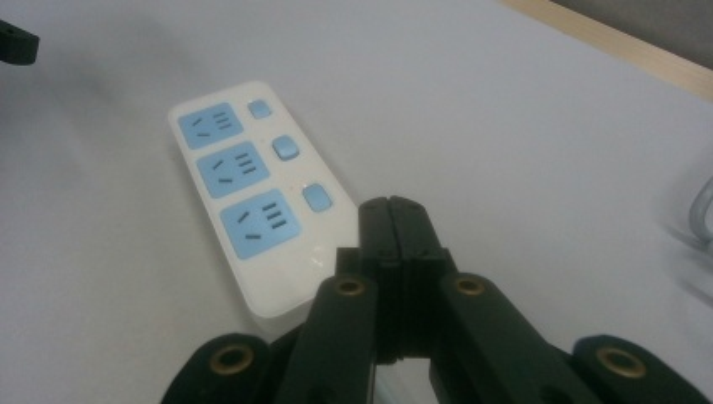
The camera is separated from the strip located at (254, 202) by 19.7 cm.
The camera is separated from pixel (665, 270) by 21.3 cm.
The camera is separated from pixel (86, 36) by 33.8 cm.
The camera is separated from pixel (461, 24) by 36.4 cm.
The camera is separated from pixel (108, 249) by 21.2 cm.
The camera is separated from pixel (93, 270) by 20.4 cm.
